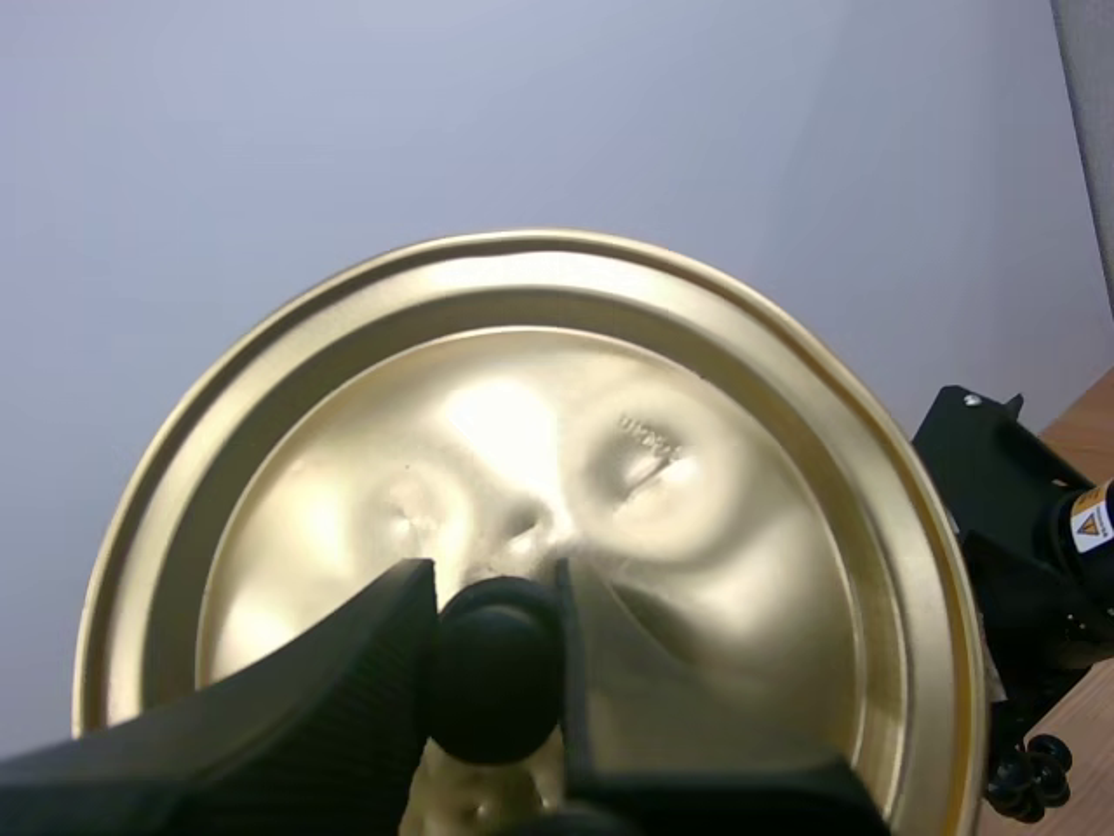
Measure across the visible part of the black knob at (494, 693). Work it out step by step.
Actual span ≈ 2.9 cm
Edges: (494, 579), (494, 763)
Apparent span = 763 - 579 = 184 px
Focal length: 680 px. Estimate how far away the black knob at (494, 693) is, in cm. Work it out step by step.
Distance = focal length · actual span / apparent span = 680 · 2.9 / 184 = 10.7 cm
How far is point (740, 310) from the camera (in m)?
0.137
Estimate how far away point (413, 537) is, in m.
0.141
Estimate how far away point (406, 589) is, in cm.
10.5
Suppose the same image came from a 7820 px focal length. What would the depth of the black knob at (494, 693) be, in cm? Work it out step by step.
Distance = focal length · actual span / apparent span = 7820 · 2.9 / 184 = 123.2 cm
